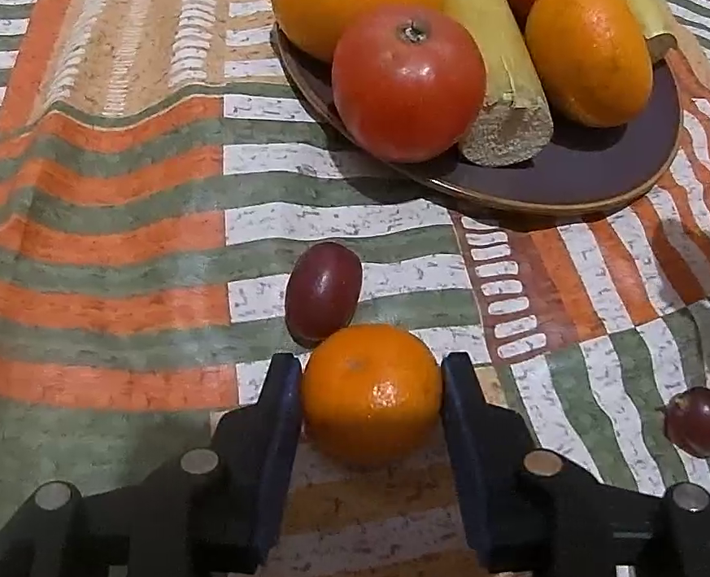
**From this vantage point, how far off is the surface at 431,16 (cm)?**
13.1 cm.

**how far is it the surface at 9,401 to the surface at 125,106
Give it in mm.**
121 mm.

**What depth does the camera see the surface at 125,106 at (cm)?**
17.5 cm.

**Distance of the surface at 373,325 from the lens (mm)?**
122 mm.

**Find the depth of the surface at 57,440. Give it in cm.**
11.5 cm.

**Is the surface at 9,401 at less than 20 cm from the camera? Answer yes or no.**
Yes.

